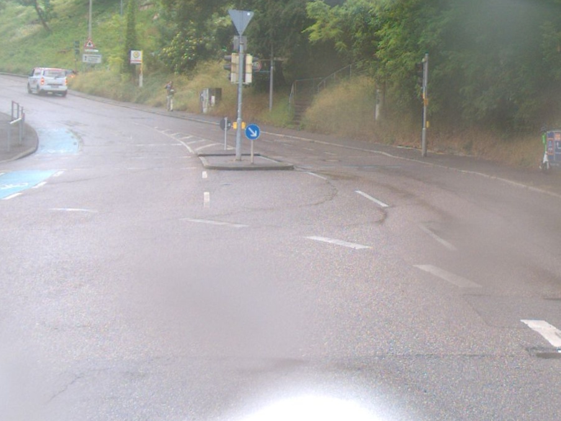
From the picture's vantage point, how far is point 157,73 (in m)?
73.9

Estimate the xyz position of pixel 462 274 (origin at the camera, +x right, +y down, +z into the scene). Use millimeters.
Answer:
(1929, 652, 10581)

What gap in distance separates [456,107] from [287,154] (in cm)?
621

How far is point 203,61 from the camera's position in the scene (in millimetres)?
68660

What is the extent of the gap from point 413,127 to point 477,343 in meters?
31.7

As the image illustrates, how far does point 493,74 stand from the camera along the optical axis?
30.3 m

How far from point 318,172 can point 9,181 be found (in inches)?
299

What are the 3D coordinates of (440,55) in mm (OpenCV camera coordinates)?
(5608, -5170, 34677)

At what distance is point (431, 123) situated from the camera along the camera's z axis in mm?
33210

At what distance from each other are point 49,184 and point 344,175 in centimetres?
715

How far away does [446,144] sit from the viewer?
35.8 meters

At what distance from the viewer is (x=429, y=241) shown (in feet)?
44.2

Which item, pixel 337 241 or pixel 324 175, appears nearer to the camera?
pixel 337 241

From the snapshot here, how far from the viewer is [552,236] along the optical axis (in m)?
14.2

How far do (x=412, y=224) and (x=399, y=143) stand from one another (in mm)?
22882

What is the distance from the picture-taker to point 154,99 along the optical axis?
67717 millimetres

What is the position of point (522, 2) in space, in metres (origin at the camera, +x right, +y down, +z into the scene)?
(6.36, -5.22, 25.63)

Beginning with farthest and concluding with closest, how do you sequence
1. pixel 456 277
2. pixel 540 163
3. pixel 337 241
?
pixel 540 163 → pixel 337 241 → pixel 456 277

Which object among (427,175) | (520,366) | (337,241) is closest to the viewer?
(520,366)

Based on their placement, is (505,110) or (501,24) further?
(505,110)

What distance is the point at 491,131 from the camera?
1320 inches

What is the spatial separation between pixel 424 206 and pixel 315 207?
2.01 metres

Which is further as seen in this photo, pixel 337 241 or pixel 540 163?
pixel 540 163
